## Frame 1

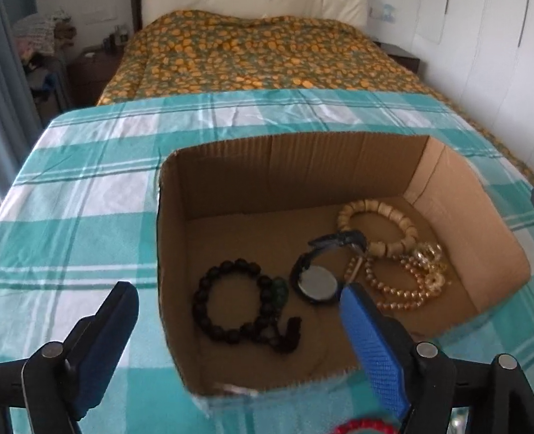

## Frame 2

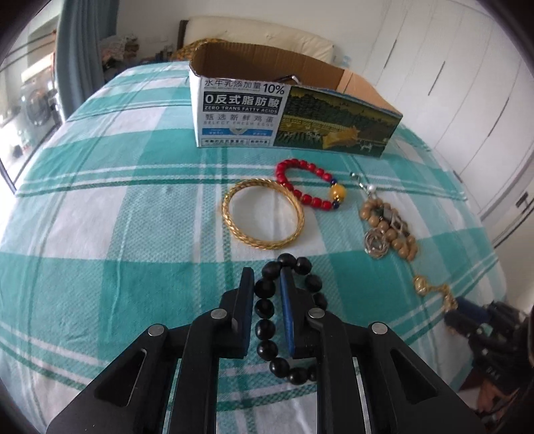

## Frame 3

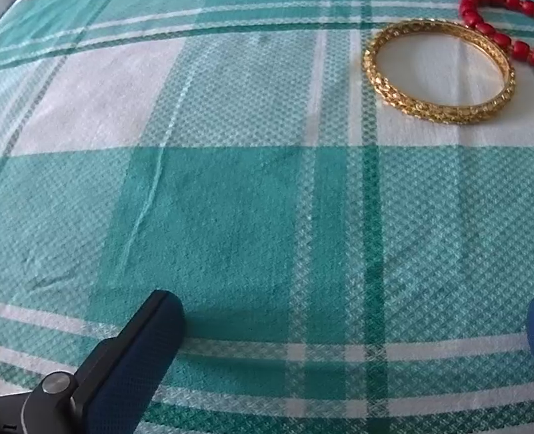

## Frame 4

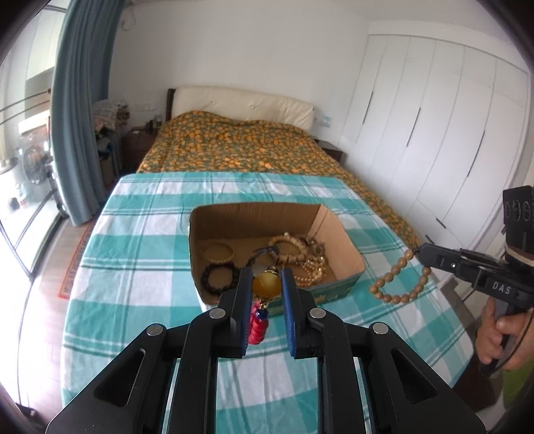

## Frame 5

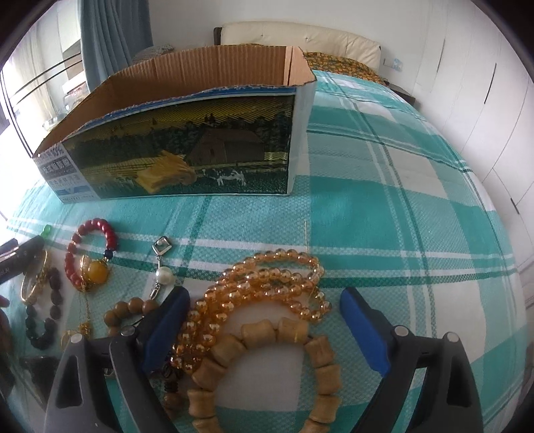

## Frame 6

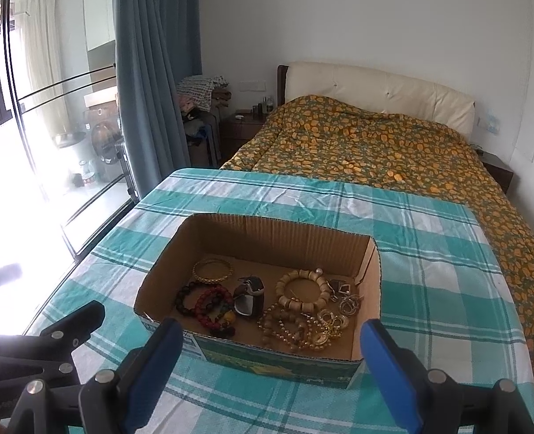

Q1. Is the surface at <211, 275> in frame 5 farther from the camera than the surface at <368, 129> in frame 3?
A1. no

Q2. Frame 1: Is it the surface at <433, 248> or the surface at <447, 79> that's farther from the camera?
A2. surface at <447, 79>

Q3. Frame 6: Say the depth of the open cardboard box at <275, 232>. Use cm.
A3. 41.3

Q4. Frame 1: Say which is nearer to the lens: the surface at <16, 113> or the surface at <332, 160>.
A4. surface at <332, 160>

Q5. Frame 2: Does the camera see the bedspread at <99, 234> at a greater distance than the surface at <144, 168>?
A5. no

